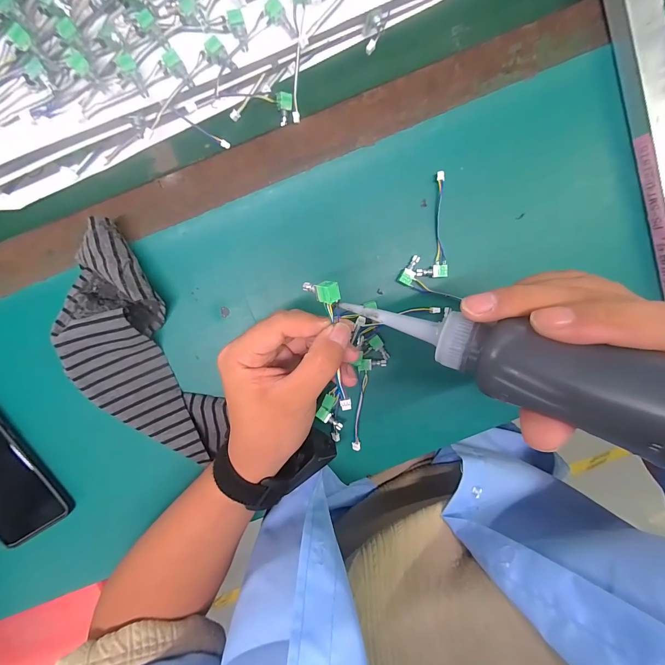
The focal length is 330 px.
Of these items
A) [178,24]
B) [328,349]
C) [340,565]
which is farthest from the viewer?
[178,24]

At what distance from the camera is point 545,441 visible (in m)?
0.143

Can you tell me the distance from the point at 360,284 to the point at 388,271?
0.030m

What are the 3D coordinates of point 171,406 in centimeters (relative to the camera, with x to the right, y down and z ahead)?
(-15.8, 7.3, 32.2)

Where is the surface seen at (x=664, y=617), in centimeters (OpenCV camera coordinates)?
(20.2, 17.3, 19.9)

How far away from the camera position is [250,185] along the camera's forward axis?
0.990 feet

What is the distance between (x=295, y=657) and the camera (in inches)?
7.70

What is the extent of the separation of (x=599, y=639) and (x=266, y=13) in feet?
1.627

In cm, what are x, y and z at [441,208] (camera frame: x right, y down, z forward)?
(10.2, -11.6, 30.6)

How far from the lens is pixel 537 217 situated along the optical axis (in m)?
0.314

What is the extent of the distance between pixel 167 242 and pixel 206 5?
187mm

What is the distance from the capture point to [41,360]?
340 millimetres

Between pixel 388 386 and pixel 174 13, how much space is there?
0.364 m

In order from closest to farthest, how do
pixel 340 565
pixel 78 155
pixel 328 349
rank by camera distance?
pixel 328 349 < pixel 340 565 < pixel 78 155

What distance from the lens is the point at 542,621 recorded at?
22.7 cm

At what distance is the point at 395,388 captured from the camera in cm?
33.6

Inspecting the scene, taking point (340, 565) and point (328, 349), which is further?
point (340, 565)

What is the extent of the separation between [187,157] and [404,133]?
20.7 centimetres

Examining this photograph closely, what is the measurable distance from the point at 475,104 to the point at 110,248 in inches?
13.63

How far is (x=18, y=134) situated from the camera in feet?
0.846

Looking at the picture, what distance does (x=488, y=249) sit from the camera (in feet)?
1.030

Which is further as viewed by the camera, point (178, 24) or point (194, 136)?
point (194, 136)
